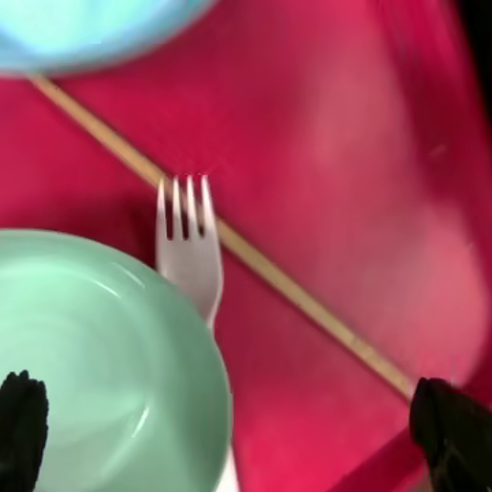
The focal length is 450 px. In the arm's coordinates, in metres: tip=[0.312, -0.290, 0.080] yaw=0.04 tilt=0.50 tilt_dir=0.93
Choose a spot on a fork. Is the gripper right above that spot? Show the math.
Fork: pixel (187, 254)
Going straight down, the gripper lands at: (174, 336)
Error right in the picture ~ 0.010 m
Error up in the picture ~ 0.025 m
Picture right, in the arm's axes = (cos(yaw), sin(yaw)) = (cos(0.04), sin(0.04)) = (0.999, 0.040)
Picture up, in the arm's axes = (-sin(yaw), cos(yaw)) = (-0.040, 0.999)
Move = error right * picture right + error up * picture up = 0.010 * (0.999, 0.040) + 0.025 * (-0.040, 0.999) = (0.009, 0.025) m
Goal = tip + move = (0.312, -0.290) + (0.009, 0.025) = (0.321, -0.265) m
Distance to move = sqrt(0.009**2 + 0.025**2) = 0.027 m
Lined up (within 0.02 m)? 0.027 >= 0.02, so no
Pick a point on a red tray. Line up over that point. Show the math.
Red tray: pixel (306, 100)
Going straight down, the gripper lands at: (174, 336)
Error right in the picture ~ 0.063 m
Error up in the picture ~ 0.089 m
Picture right, in the arm's axes = (cos(yaw), sin(yaw)) = (cos(0.04), sin(0.04)) = (0.999, 0.040)
Picture up, in the arm's axes = (-sin(yaw), cos(yaw)) = (-0.040, 0.999)
Move = error right * picture right + error up * picture up = 0.063 * (0.999, 0.040) + 0.089 * (-0.040, 0.999) = (0.059, 0.091) m
Goal = tip + move = (0.312, -0.290) + (0.059, 0.091) = (0.371, -0.199) m
Distance to move = sqrt(0.059**2 + 0.091**2) = 0.108 m
Lined up before the move (within 0.02 m)? 0.108 >= 0.02, so no
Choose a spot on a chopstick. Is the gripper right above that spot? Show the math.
Chopstick: pixel (137, 161)
Going straight down, the gripper lands at: (174, 336)
Error right in the picture ~ -0.009 m
Error up in the picture ~ 0.059 m
Picture right, in the arm's axes = (cos(yaw), sin(yaw)) = (cos(0.04), sin(0.04)) = (0.999, 0.040)
Picture up, in the arm's axes = (-sin(yaw), cos(yaw)) = (-0.040, 0.999)
Move = error right * picture right + error up * picture up = -0.009 * (0.999, 0.040) + 0.059 * (-0.040, 0.999) = (-0.011, 0.059) m
Goal = tip + move = (0.312, -0.290) + (-0.011, 0.059) = (0.301, -0.231) m
Distance to move = sqrt((-0.011)**2 + 0.059**2) = 0.060 m
Lined up (within 0.02 m)? 0.060 >= 0.02, so no
